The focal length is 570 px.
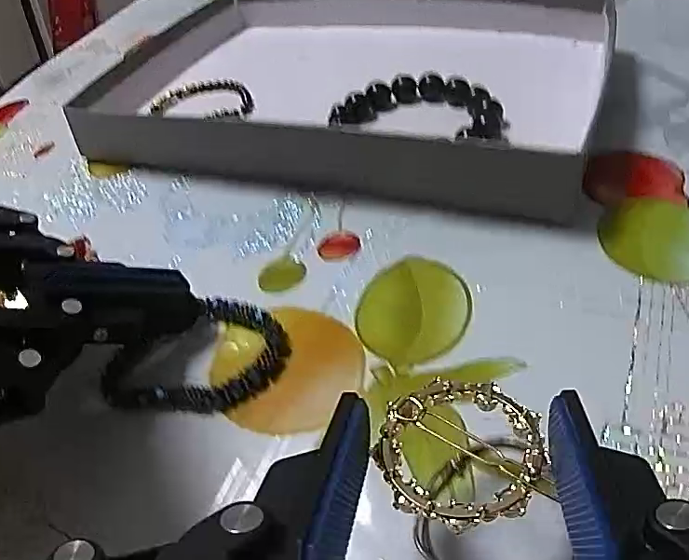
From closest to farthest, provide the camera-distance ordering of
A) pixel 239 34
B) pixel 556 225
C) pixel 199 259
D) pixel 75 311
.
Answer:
pixel 75 311 → pixel 556 225 → pixel 199 259 → pixel 239 34

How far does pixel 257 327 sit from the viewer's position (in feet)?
0.69

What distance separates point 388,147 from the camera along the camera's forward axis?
0.742 feet

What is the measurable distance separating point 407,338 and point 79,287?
0.11 m

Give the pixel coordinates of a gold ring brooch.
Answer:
[462,462]

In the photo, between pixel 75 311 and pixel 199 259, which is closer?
pixel 75 311

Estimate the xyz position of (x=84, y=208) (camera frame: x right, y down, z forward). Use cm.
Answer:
(-14.6, -3.8, 29.4)

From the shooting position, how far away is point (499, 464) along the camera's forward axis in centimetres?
15.6

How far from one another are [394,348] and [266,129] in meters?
0.12

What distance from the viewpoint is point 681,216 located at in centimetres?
21.1

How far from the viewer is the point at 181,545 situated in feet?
0.25

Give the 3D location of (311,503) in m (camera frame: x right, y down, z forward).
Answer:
(-0.006, 0.036, 0.087)

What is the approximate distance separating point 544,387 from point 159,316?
133 mm

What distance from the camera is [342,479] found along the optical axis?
99 mm

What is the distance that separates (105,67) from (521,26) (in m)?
0.35

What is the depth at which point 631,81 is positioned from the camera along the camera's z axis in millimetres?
295

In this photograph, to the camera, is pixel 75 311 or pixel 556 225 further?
pixel 556 225

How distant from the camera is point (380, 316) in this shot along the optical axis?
204mm
